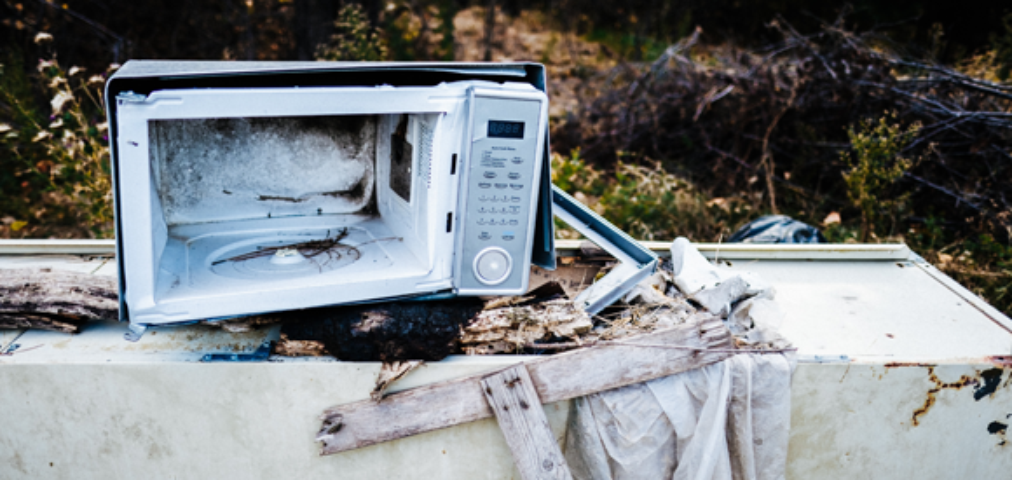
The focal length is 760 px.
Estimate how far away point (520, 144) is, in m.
0.850
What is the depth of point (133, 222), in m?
0.761
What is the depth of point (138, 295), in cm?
78.3
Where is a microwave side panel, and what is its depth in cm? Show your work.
Location: (501, 191)
Endpoints: (489, 294), (512, 89)
Apparent size = √((512 - 489)² + (294 - 89)²) = 206 px
Physical size ≈ 23.2 cm
Distance = focal length · physical size / apparent size = 760 · 23.2 / 206 = 85.6 cm
